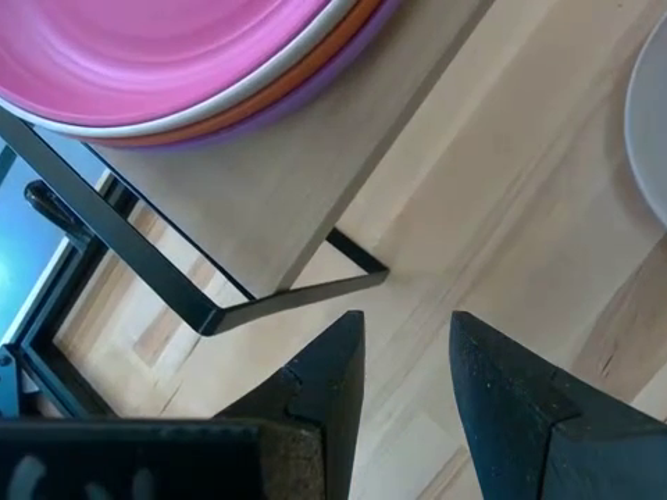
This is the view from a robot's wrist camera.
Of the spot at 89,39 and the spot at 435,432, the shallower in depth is the spot at 89,39.
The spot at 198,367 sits 35 centimetres from the camera.
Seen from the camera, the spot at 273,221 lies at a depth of 16 centimetres.
